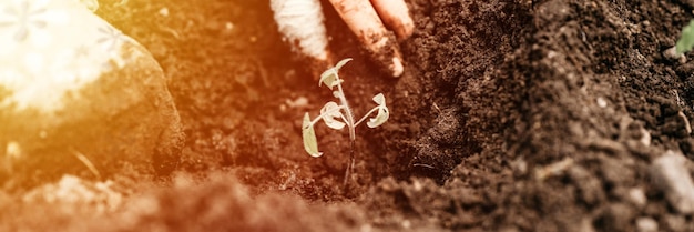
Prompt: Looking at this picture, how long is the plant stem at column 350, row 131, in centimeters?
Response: 6.7 cm.

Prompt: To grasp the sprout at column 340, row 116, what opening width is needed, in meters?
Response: 0.040 m.

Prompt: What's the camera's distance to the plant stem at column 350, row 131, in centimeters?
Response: 42.0 cm.

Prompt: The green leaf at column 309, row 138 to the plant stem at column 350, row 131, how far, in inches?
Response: 1.0 in.

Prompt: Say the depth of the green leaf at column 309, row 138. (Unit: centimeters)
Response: 40.7 cm.

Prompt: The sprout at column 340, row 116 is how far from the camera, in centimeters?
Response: 41.8 cm.

